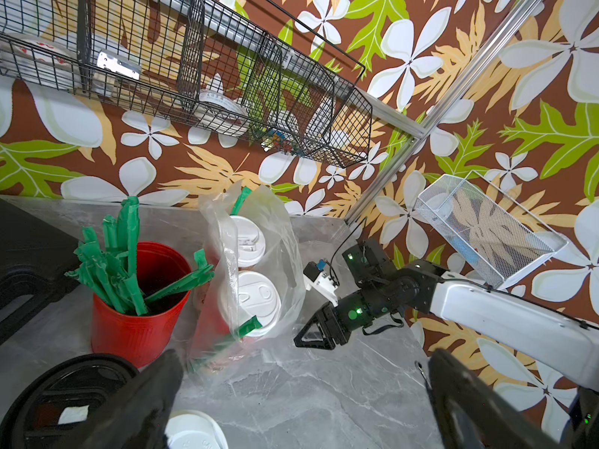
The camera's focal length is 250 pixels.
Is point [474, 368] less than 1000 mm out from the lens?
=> Yes
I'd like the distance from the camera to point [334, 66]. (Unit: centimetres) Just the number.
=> 52.7
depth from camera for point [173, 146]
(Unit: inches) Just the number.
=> 20.5
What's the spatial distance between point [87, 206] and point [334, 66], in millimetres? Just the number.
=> 561
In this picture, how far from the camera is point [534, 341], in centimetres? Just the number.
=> 29.3
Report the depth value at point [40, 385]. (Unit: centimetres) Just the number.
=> 19.5
